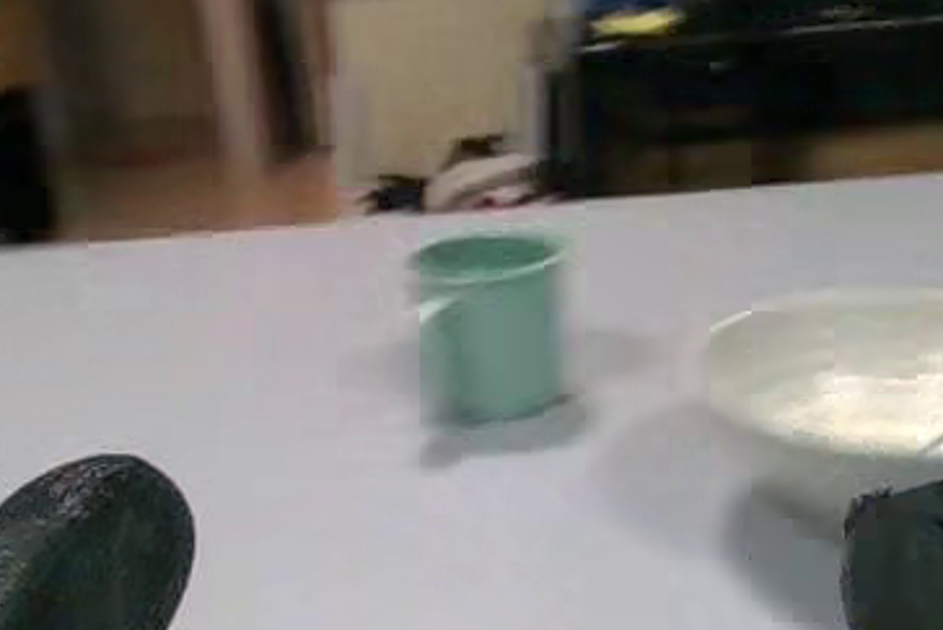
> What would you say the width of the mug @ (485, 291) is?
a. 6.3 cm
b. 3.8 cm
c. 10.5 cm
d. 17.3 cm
a
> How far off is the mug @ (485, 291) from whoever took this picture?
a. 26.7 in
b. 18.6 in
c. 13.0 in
b
